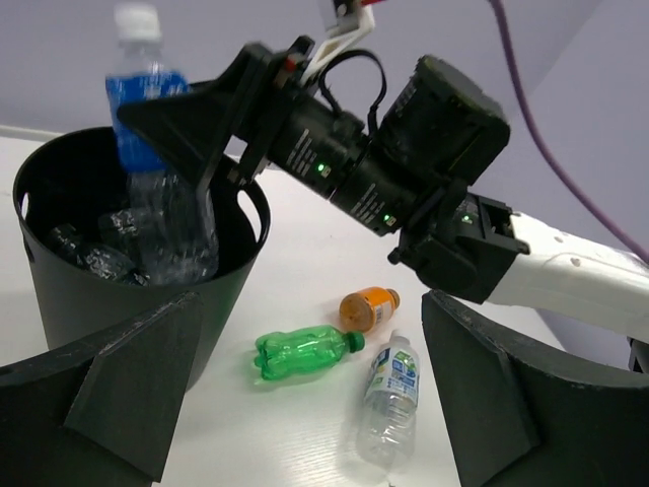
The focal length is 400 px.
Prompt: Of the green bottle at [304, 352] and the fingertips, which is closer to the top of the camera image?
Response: The fingertips are closer to the top edge than the green bottle at [304, 352].

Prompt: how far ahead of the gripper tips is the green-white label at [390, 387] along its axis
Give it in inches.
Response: The green-white label at [390, 387]: 4.1 inches.

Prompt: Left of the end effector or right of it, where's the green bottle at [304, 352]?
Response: left

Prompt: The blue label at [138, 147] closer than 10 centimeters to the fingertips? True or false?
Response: false

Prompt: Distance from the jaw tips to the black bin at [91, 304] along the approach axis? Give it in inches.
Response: It's 2.7 inches.

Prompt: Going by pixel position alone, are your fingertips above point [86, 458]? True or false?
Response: True.

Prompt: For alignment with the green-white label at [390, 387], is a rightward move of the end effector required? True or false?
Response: true

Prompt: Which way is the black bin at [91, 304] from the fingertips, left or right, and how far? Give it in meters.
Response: Close to 0.165 meters to the left.

